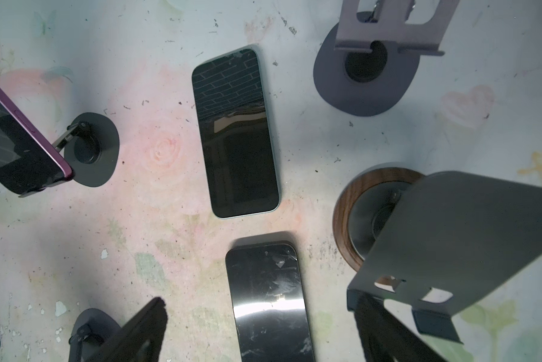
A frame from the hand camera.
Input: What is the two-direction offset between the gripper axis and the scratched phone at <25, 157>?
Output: 0.202 meters left, 0.031 meters up
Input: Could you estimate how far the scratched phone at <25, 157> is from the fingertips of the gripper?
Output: around 0.234 meters
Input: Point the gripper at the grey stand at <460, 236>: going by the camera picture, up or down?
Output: up
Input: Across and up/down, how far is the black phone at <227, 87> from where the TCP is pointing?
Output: 0.027 meters left, 0.081 meters up
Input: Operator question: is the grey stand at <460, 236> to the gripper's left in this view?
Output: no
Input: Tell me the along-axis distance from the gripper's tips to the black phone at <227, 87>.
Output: around 0.159 meters
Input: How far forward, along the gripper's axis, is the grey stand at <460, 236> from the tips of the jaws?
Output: around 0.018 meters
